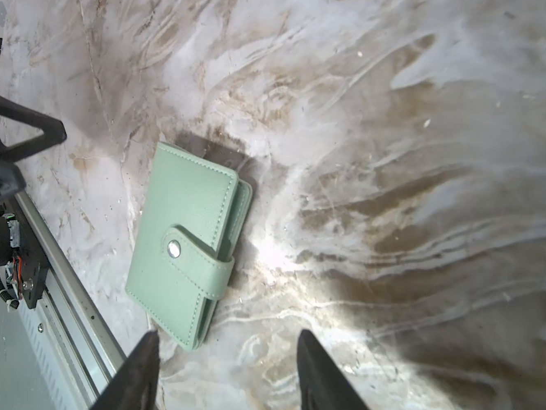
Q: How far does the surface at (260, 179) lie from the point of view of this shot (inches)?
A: Roughly 6.0 in
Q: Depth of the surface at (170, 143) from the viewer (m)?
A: Roughly 0.168 m
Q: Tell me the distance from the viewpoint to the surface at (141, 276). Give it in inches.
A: Roughly 7.0 in
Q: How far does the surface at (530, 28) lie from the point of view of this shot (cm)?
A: Roughly 10.3 cm
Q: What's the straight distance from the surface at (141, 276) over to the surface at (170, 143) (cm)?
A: Roughly 8.6 cm
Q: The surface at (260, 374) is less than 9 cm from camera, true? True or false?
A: False
